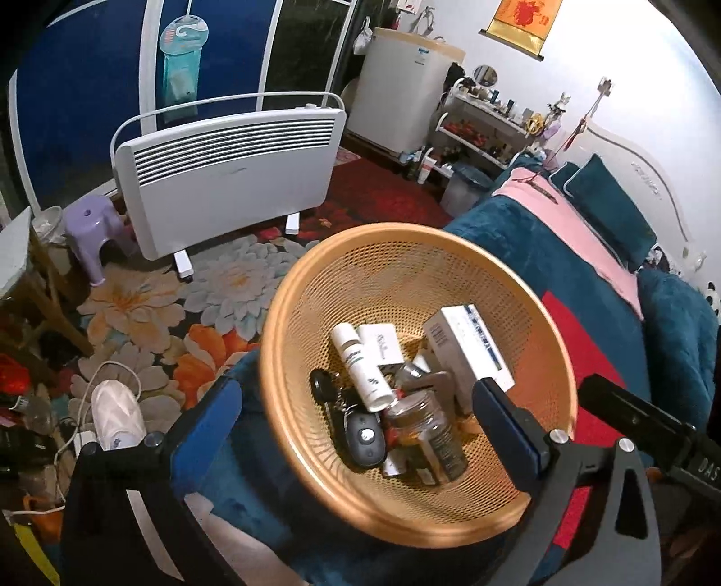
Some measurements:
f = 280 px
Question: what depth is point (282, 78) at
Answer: That's 1171 mm.

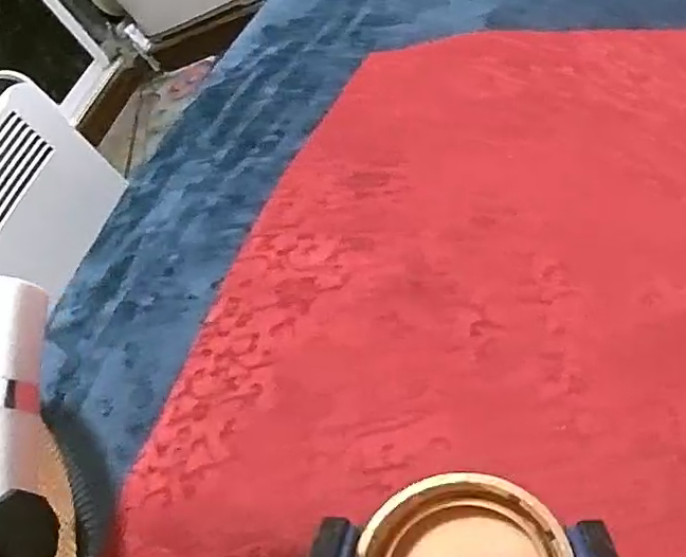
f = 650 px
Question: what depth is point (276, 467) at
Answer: That's 267 mm.

